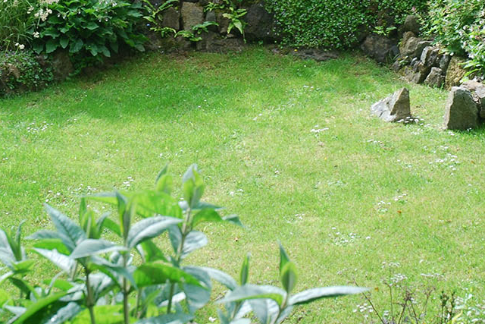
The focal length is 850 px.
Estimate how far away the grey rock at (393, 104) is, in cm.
701.6
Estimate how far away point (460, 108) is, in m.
6.71
